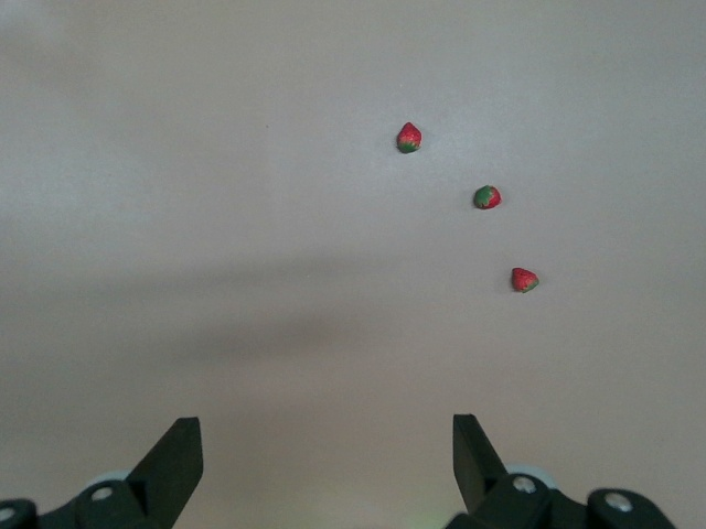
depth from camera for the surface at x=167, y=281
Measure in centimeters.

about 63.0 cm

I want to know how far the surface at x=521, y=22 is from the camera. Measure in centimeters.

about 56.0 cm

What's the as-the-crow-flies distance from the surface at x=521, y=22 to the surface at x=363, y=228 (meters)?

about 0.345 m

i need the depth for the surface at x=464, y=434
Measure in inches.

about 5.2 in

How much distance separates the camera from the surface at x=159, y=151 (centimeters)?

about 60.1 cm

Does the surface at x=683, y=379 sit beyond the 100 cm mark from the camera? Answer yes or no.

no

